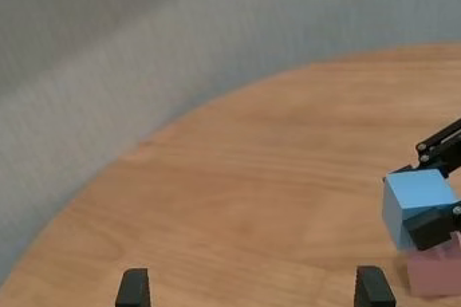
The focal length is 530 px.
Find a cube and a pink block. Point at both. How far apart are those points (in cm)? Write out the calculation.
Cube: pixel (417, 191), depth ≈ 27.9 cm
Pink block: pixel (437, 271), depth ≈ 29.5 cm
Offset across the image ≈ 5.0 cm
Depth offset = 29.5 - 27.9 = 1.6 cm
Distance = sqrt(offset across the image^2 + depth offset^2) = sqrt(5.0^2 + 1.6^2) = 5.2 cm
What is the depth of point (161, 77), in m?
0.574
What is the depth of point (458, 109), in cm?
44.3
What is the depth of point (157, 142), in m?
0.557
